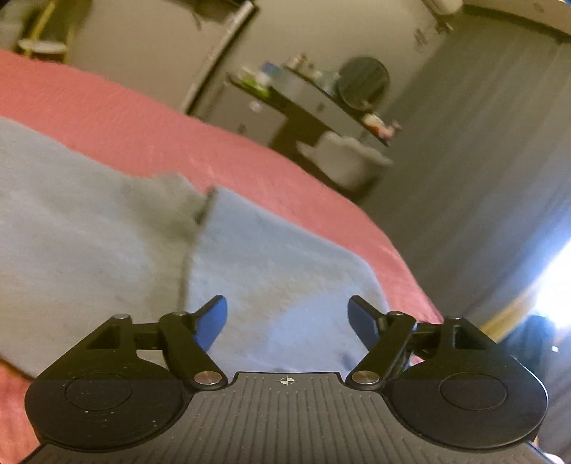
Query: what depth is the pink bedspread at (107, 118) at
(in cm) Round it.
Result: Along the camera's viewing axis, the pink bedspread at (107, 118) is 32 cm out.
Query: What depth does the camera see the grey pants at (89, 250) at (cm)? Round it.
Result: The distance between the lens and the grey pants at (89, 250) is 17 cm.
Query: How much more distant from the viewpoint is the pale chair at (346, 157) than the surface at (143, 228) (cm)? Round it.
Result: The range offset of the pale chair at (346, 157) beyond the surface at (143, 228) is 121 cm.
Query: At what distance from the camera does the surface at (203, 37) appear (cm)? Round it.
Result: From the lens, the surface at (203, 37) is about 129 cm away.
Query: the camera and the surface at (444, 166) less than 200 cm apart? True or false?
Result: True
